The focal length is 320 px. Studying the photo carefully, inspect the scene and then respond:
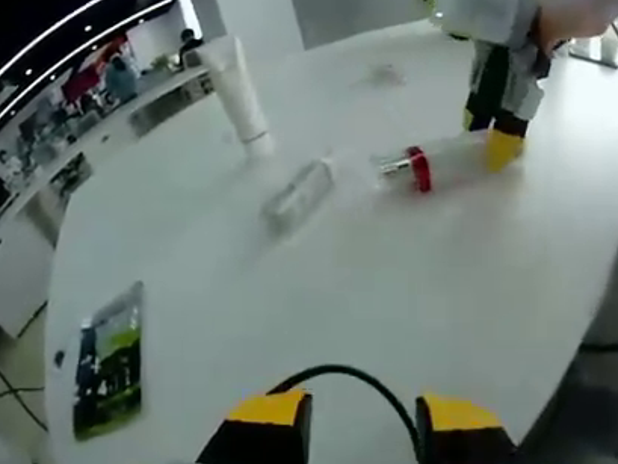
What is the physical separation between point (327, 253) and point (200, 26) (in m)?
3.036

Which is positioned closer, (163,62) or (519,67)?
(519,67)

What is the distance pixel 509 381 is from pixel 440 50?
0.841m

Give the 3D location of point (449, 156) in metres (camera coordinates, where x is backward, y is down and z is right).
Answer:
(-0.268, -0.071, 0.126)

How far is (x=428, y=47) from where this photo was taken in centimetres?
76.4

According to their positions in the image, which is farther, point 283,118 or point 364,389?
point 283,118

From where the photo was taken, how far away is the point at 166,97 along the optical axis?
2633mm

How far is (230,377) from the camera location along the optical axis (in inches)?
8.33

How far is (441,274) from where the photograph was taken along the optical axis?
217 millimetres

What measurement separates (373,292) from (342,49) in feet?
3.356

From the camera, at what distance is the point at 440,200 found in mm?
275

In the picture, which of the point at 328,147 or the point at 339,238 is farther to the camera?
the point at 328,147

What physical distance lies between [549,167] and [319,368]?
300 millimetres

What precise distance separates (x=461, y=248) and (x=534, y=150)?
0.185 meters

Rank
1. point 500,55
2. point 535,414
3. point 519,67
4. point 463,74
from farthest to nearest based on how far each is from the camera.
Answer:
point 463,74 → point 500,55 → point 519,67 → point 535,414

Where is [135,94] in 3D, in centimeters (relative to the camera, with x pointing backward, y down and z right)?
(-296.4, -152.2, -199.8)

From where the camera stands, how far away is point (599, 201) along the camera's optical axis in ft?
0.683

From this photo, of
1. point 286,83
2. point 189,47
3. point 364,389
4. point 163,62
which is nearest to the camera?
point 364,389

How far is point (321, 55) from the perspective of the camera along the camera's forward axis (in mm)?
996

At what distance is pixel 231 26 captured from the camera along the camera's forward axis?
85.38 inches

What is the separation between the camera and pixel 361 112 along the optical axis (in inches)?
18.74

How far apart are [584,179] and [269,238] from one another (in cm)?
33.0

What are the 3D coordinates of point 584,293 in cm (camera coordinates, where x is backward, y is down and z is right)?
(-15.9, 4.2, 18.9)
